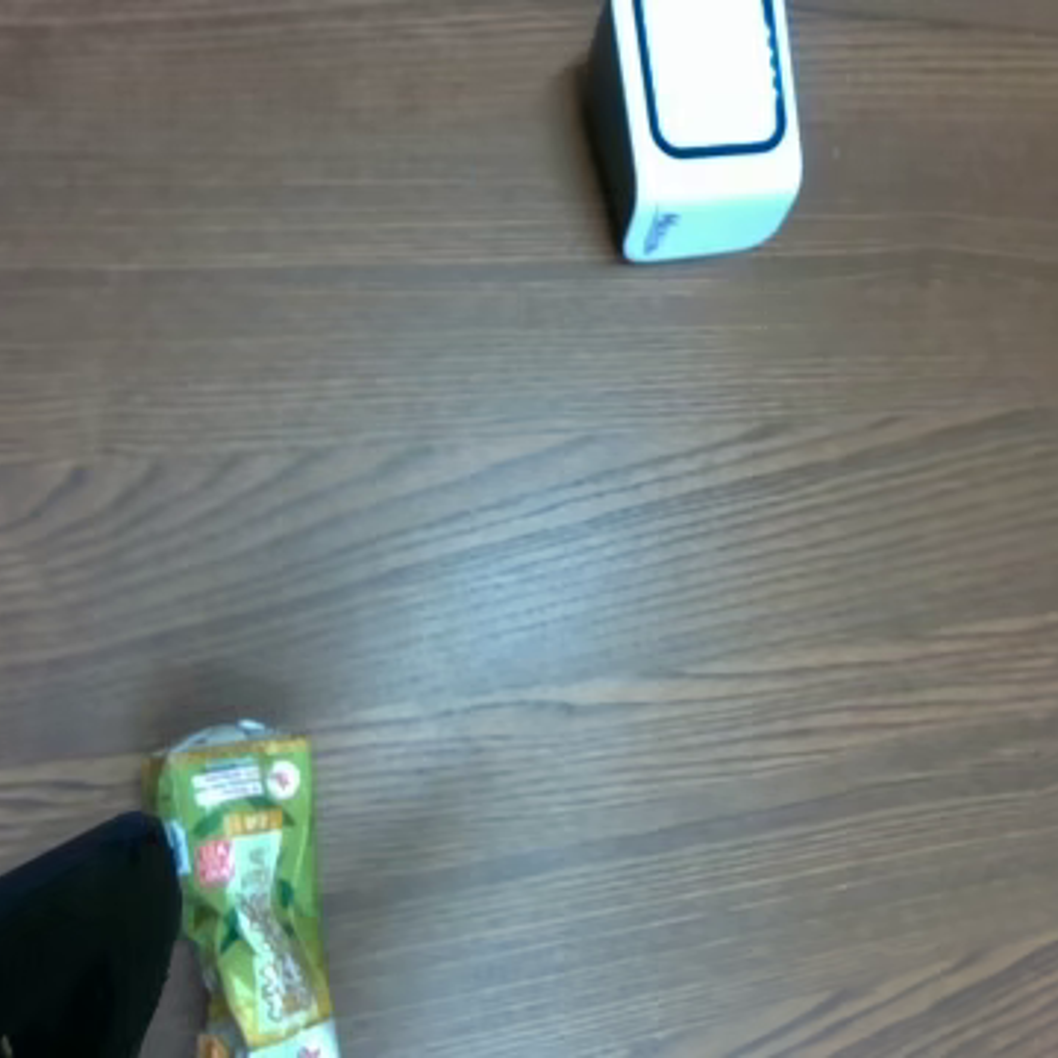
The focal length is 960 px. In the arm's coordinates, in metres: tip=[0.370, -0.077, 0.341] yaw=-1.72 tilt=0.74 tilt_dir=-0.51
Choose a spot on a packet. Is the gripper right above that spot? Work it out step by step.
Packet: pixel (230, 780)
Going straight down, the gripper lands at: (408, 777)
Offset right in the image ≈ -0.068 m
Offset up in the image ≈ 0.000 m
Image right, in the arm's axes = (cos(yaw), sin(yaw)) = (cos(-1.72), sin(-1.72)) = (-0.149, -0.989)
Image up, in the arm's axes = (-sin(yaw), cos(yaw)) = (0.989, -0.149)
Move = offset right * image right + offset up * image up = -0.068 * (-0.149, -0.989) + 0.000 * (0.989, -0.149) = (0.010, 0.067) m
Target = tip + move = (0.370, -0.077) + (0.010, 0.067) = (0.380, -0.010) m
Distance to move = sqrt(0.010^2 + 0.067^2) = 0.068 m
Lined up (within 0.02 m)? 0.068 >= 0.02, so no
